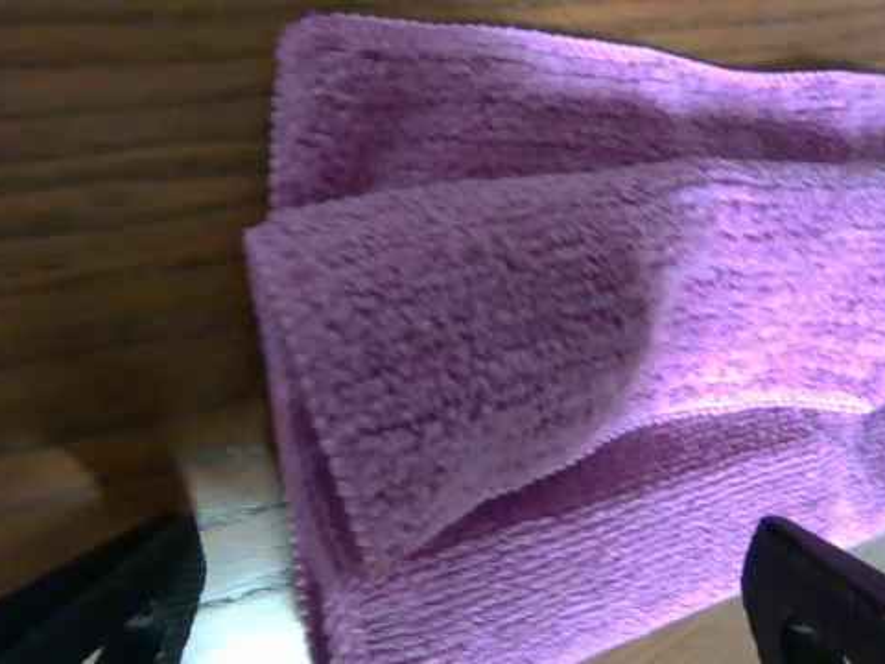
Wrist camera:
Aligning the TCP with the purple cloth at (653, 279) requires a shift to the right.
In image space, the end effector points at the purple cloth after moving up.
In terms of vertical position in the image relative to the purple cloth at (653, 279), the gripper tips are further down.
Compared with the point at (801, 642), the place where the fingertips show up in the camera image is higher.
